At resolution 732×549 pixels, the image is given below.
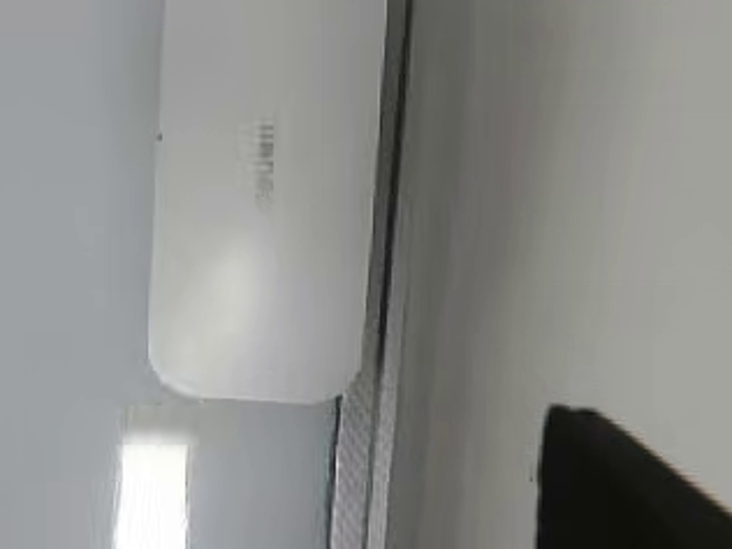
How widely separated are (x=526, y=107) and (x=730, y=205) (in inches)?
2.59

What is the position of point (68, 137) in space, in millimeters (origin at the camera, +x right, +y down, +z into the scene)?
(-88, -41, 330)

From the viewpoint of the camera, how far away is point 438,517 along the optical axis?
1.154 feet

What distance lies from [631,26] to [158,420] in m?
0.181

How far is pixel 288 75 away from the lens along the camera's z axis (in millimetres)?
329

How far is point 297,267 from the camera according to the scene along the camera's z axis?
1.088 feet

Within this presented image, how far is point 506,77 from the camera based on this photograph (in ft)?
1.117

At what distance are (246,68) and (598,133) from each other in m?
0.105

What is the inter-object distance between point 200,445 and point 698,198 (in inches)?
6.46

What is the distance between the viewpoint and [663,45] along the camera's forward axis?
0.342m

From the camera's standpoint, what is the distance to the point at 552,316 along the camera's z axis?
1.143 feet

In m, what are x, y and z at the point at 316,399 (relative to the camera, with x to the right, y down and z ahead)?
(-0.015, 0.037, 0.333)

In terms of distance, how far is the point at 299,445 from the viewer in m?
0.339

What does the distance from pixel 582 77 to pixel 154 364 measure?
0.496 feet

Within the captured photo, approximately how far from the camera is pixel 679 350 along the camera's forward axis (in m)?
0.352

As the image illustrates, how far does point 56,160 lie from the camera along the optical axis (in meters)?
0.330

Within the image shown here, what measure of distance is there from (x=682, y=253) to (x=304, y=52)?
4.97 inches

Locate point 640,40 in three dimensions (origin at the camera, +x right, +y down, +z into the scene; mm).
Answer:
(79, -68, 342)
